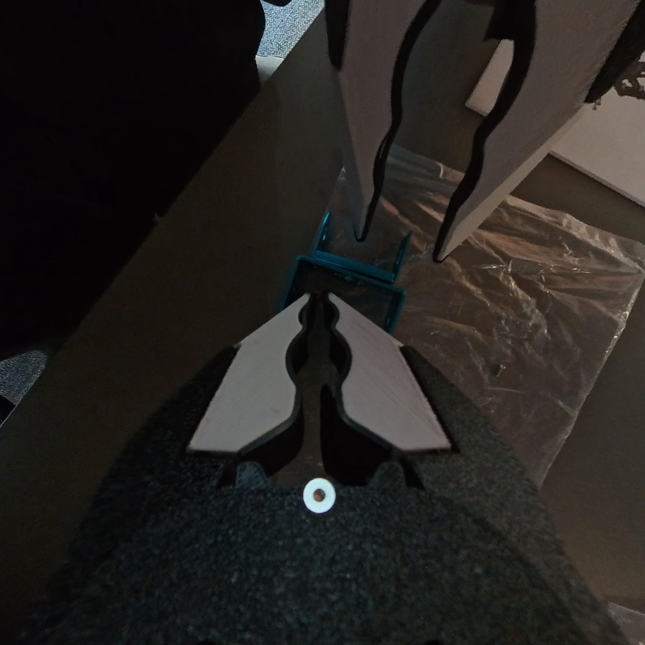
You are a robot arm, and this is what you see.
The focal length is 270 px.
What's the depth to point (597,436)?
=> 0.154 metres
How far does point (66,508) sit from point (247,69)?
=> 0.296 metres
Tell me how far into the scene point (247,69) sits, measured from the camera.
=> 0.169 metres
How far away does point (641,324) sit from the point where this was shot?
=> 0.150 metres
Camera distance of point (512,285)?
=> 0.152 metres
